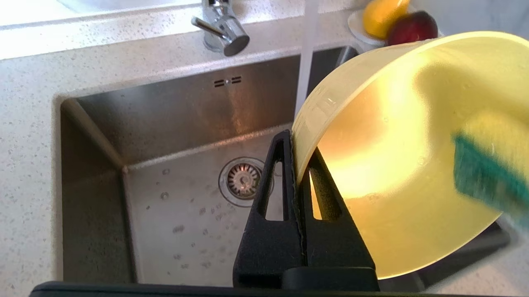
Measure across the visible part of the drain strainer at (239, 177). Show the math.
Physical span ≈ 10.1 cm
Edges: (231, 202), (246, 157)
Span in the image = √((246 − 231)² + (202 − 157)²) = 47 px
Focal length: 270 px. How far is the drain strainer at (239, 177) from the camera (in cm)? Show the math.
Depth = focal length × physical span / span in the image = 270 × 10.1 / 47 = 58.0 cm
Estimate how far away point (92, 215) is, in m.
0.36
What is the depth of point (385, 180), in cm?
19.4
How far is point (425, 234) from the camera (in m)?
0.17
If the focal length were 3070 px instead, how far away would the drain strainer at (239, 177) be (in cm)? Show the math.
Depth = focal length × physical span / span in the image = 3070 × 10.1 / 47 = 659.7 cm
